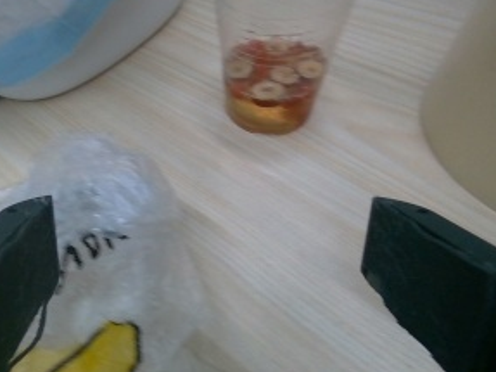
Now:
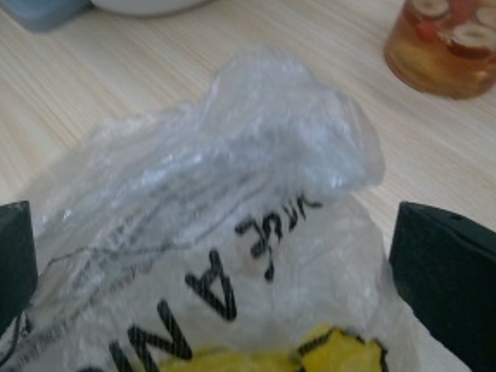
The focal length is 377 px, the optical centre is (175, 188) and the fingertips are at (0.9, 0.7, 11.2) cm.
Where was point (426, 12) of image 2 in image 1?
[235, 76]
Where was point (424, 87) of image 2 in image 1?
[253, 129]
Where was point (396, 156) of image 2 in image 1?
[230, 187]
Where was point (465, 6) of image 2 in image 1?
[263, 67]
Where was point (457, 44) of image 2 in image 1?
[254, 98]
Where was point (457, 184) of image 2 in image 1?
[274, 202]
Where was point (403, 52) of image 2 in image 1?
[231, 105]
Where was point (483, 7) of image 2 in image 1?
[275, 68]
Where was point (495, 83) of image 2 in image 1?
[306, 118]
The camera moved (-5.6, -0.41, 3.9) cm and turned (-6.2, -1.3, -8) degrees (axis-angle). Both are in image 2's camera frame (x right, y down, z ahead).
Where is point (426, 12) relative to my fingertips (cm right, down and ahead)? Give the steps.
In image 1: (235, 76)
Lens distortion: small
Corrected for the turn = (235, 76) rotated by (6.2, 1.3, 8) degrees = (265, 40)
Disparity in x = 265 - 426 = -161 px
Pixels from centre = 265 - 175 = 90 px
Depth = (focal length * move right - pixels from centre * move ahead) / disparity = (377 * (-5.6) - 90 * 3.9) / (-161) = (-2111.2 - 351) / (-161) = -2462.2 / (-161) = 15.3 cm
Right of the camera = (x - centre x) * depth / focal length = (426 - 175) * 15.3 / 377 = 10.2 cm
Down from the camera = (y - centre y) * depth / focal length = (12 - 188) * 15.3 / 377 = -7.1 cm
From the fingertips = (right, down, depth) - fingertips = (10.2, -7.1, 15.3) - (0.9, 0.7, 11.2) = (9.3, -7.8, 4.1) cm
Between the fingers? no
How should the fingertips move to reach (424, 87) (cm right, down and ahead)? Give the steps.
In image 1: (253, 129)
Lens distortion: small
Corrected for the turn = (253, 129) rotated by (6.2, 1.3, 8) degrees = (274, 99)
Disparity in x = 274 - 424 = -150 px
Pixels from centre = 274 - 175 = 99 px
Depth = (focal length * move right - pixels from centre * move ahead) / disparity = (377 * (-5.6) - 99 * 3.9) / (-150) = (-2111.2 - 386.1) / (-150) = -2497.3 / (-150) = 16.6 cm
Right of the camera = (x - centre x) * depth / focal length = (424 - 175) * 16.6 / 377 = 11.0 cm
Down from the camera = (y - centre y) * depth / focal length = (87 - 188) * 16.6 / 377 = -4.4 cm
From the fingertips = (right, down, depth) - fingertips = (11.0, -4.4, 16.6) - (0.9, 0.7, 11.2) = (10.1, -5.1, 5.4) cm
Between the fingers? no
